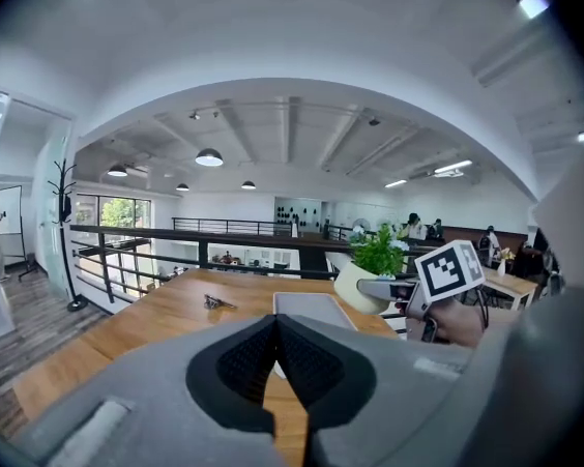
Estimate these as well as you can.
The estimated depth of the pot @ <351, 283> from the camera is 301 millimetres.
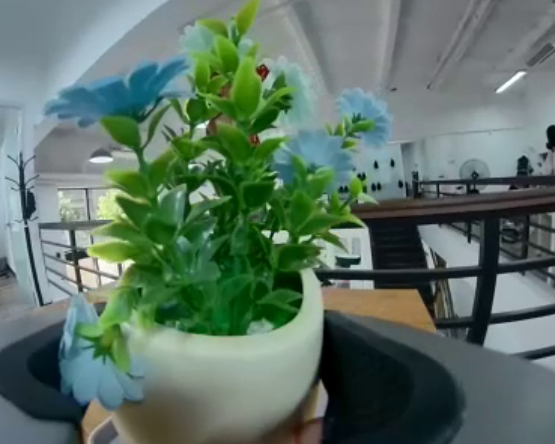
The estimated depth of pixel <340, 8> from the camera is 2835 millimetres.
